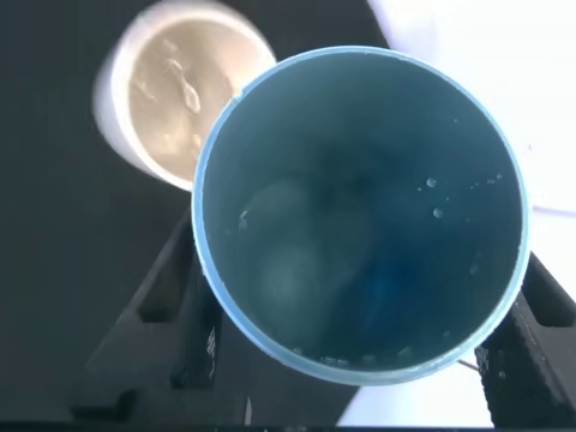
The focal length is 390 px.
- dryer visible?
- no
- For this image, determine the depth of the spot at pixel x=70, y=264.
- roughly 0.245 metres
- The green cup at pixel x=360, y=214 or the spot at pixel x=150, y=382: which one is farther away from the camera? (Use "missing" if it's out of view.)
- the green cup at pixel x=360, y=214
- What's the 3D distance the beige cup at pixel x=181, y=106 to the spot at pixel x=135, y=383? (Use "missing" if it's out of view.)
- roughly 0.214 metres
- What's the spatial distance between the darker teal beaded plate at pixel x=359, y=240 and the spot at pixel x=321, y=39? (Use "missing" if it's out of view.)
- missing
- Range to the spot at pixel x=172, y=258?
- roughly 0.093 metres
